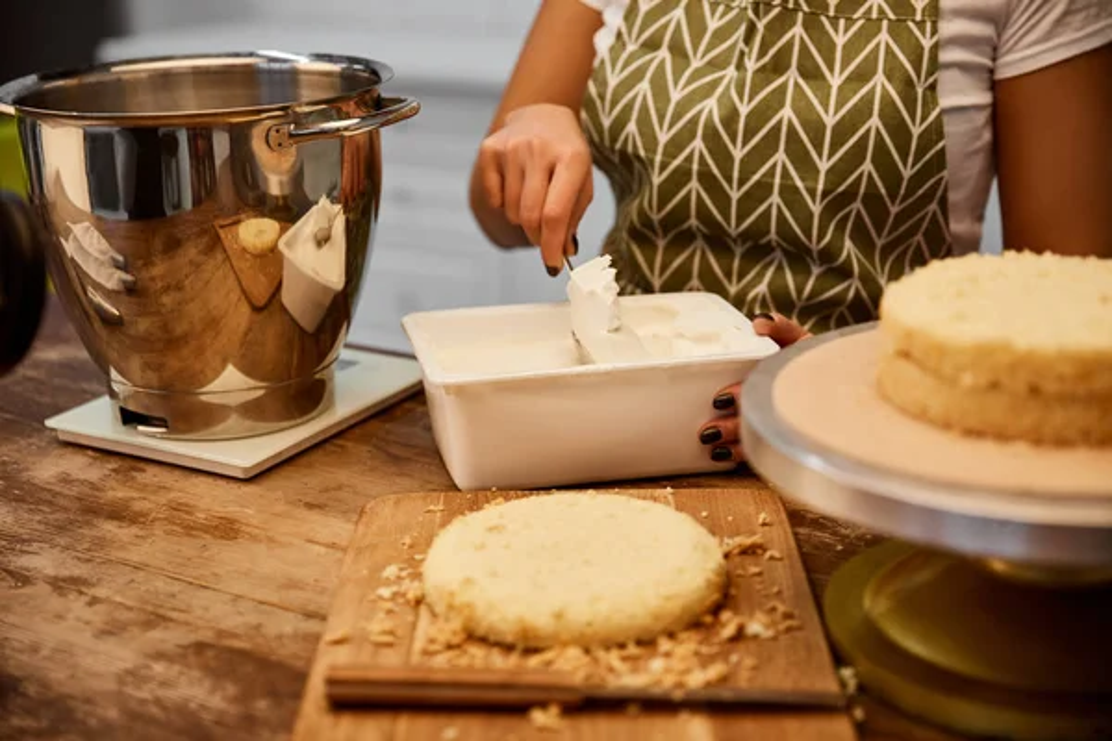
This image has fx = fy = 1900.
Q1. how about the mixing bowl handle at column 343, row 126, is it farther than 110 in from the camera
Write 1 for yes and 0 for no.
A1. 0

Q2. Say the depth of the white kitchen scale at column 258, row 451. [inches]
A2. 47.7 in

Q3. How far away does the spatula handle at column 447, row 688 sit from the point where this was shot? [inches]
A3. 36.3 in

